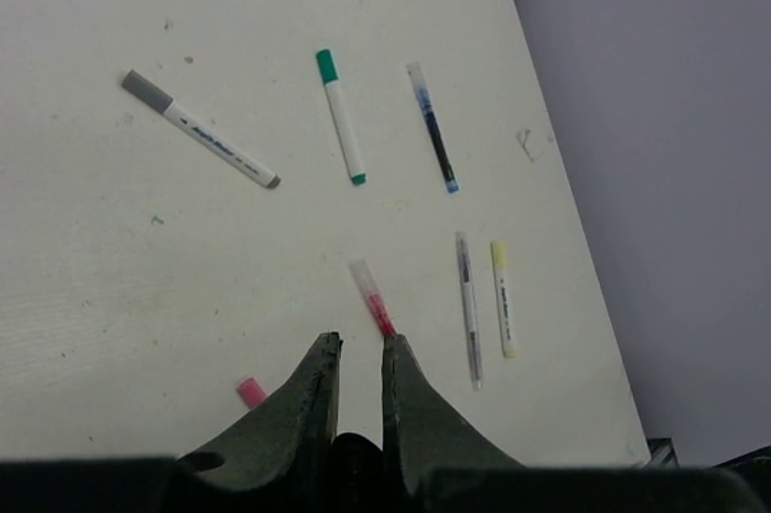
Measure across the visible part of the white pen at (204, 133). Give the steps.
Real size ≈ 12.0 cm
Edge pixels: (125, 76), (275, 185)
Apparent size = √((275 − 125)² + (185 − 76)²) = 185 px
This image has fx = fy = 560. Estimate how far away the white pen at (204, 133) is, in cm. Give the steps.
Distance = focal length × real size ÷ apparent size = 560 × 12.0 ÷ 185 = 36.3 cm
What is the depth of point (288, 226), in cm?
42.5
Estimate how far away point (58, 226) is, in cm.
31.2
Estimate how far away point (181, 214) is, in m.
0.367
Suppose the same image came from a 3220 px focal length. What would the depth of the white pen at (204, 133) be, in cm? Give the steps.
Distance = focal length × real size ÷ apparent size = 3220 × 12.0 ÷ 185 = 208.9 cm
